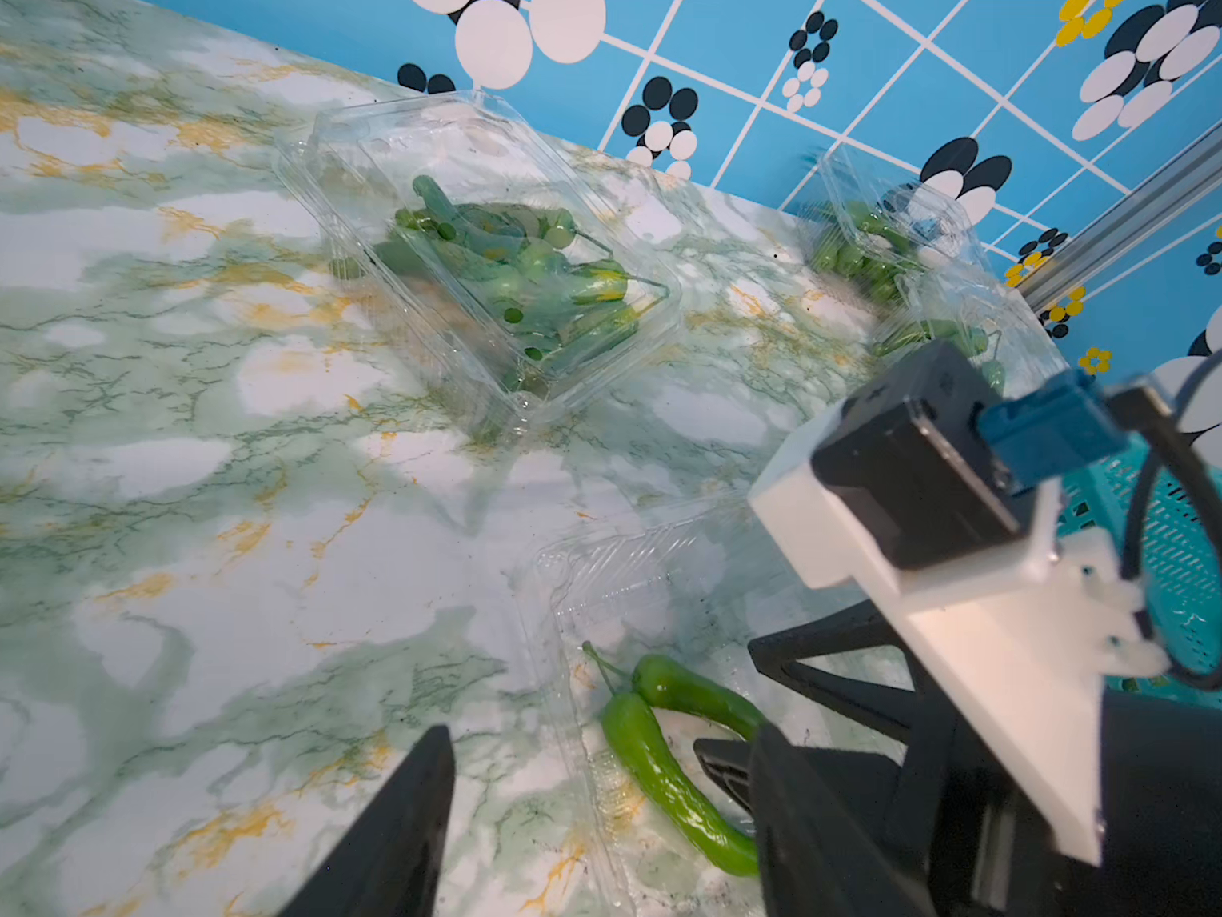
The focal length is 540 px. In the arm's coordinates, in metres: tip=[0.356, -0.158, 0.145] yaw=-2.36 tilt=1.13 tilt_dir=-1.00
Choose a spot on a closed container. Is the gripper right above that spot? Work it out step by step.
Closed container: pixel (489, 272)
Where the gripper would land: (444, 806)
Gap right in the image ≈ -0.021 m, ignoring height (the point only appears right of the landing spot because of the viewpoint)
Gap up in the image ≈ 0.194 m
Image right, in the arm's axes = (cos(yaw), sin(yaw)) = (cos(-2.36), sin(-2.36)) = (-0.710, -0.704)
Image up, in the arm's axes = (-sin(yaw), cos(yaw)) = (0.704, -0.710)
Move = gap right · image right + gap up · image up = -0.021 · (-0.710, -0.704) + 0.194 · (0.704, -0.710) = (0.151, -0.123) m
New position = tip + move = (0.356, -0.158) + (0.151, -0.123) = (0.507, -0.281) m
Distance to move = √(0.151² + (-0.123)²) = 0.195 m
Lined up (within 0.02 m)? 0.195 ≥ 0.02, so no
